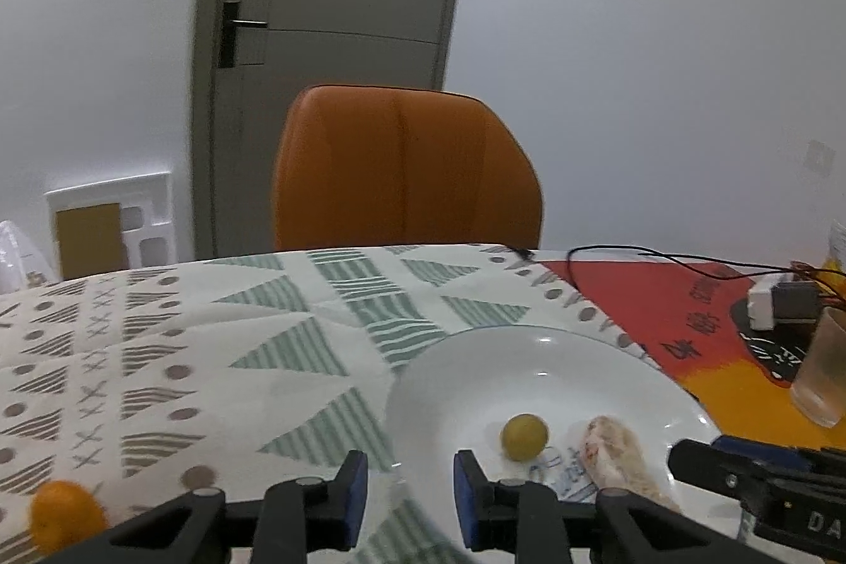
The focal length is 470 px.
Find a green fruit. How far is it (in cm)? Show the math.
Position in the image: (523, 436)
Edge pixels: (506, 455), (541, 419)
Size in pixels = sqrt((541 - 506)**2 + (455 - 419)**2) = 50 px
True size ~ 2.8 cm
Distance = focal length * true size / size in pixels = 470 * 2.8 / 50 = 26.3 cm
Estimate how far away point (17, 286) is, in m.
1.055
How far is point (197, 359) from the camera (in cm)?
29.9
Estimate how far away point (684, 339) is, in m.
0.441
